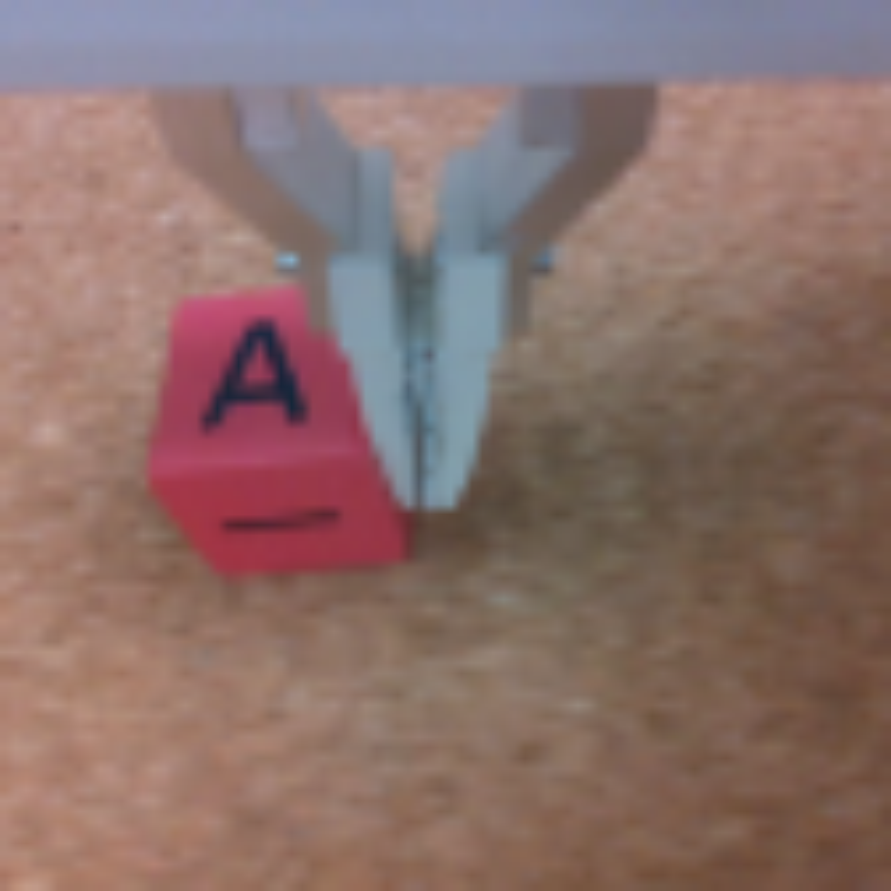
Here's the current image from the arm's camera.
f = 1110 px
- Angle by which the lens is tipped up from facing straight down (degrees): 35 degrees
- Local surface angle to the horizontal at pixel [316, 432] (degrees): 8 degrees
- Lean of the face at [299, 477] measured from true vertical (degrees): 4 degrees
